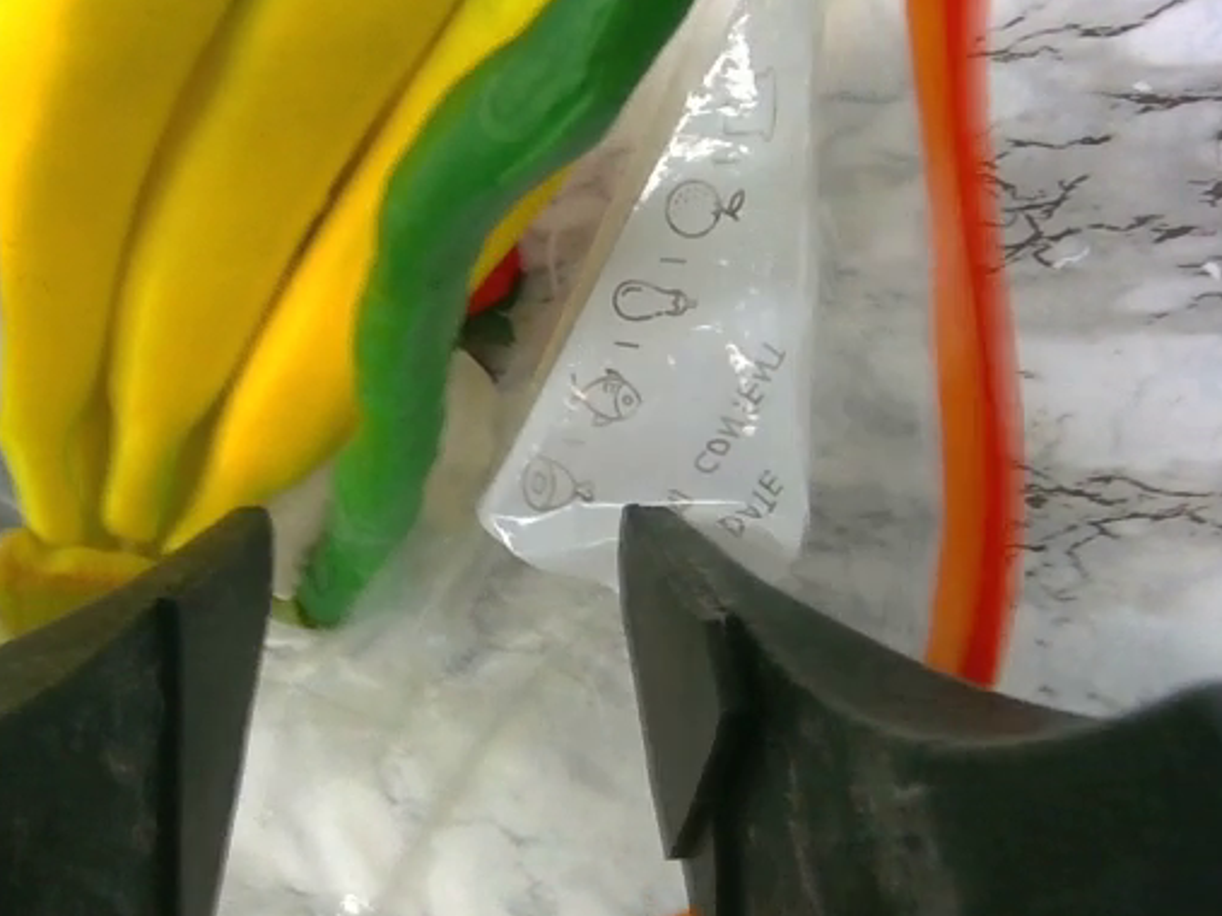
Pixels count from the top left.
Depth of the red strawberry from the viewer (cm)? ~25.2cm
